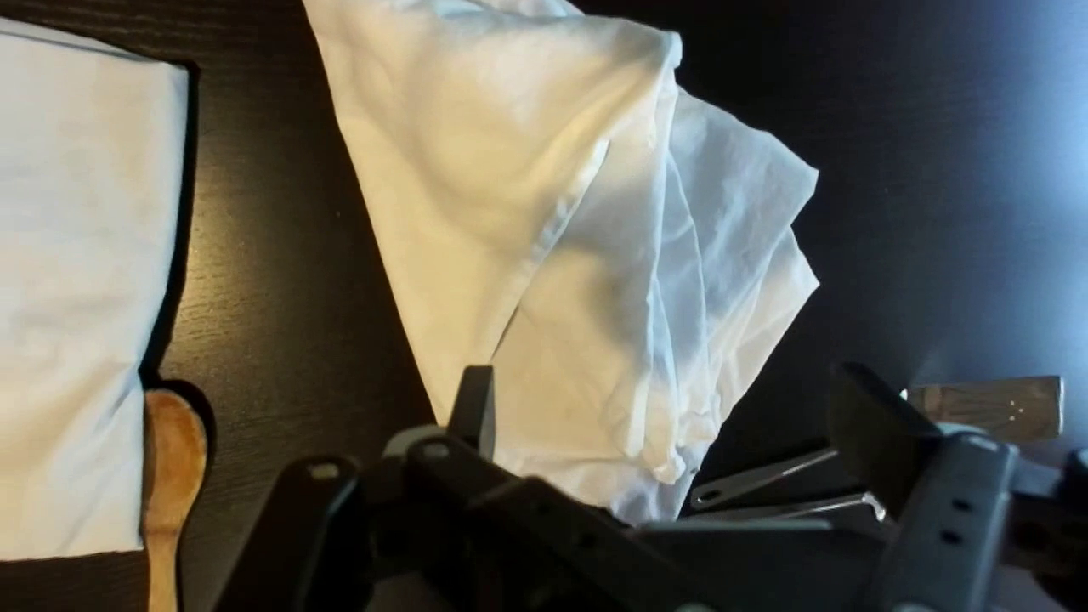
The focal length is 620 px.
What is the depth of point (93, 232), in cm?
30.3
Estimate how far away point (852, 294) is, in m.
0.435
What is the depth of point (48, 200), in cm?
29.5
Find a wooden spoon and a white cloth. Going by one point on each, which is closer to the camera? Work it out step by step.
Wooden spoon: pixel (175, 443), depth ≈ 34.9 cm
White cloth: pixel (92, 100), depth ≈ 29.6 cm
Depths: 29.6 < 34.9
Closer to the camera: white cloth
